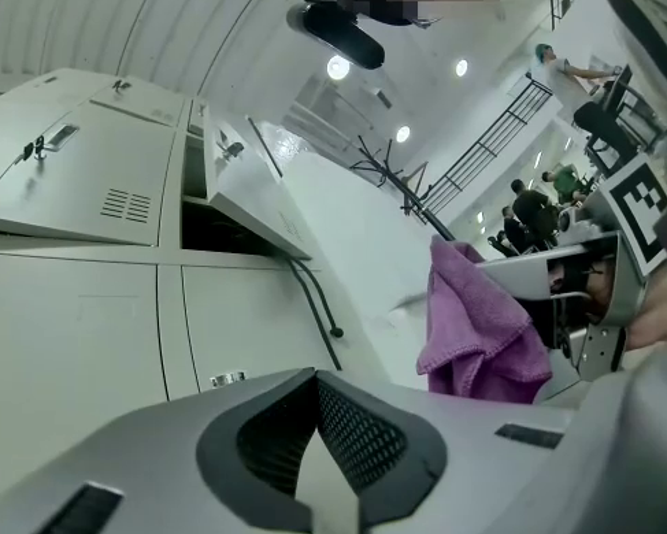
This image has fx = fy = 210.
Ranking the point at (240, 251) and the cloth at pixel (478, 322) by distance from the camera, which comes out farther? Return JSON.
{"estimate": "point at (240, 251)"}
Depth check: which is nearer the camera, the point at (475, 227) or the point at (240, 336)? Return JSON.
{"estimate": "point at (240, 336)"}
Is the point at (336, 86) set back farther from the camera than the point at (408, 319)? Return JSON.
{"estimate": true}
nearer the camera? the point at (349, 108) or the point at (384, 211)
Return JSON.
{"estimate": "point at (384, 211)"}
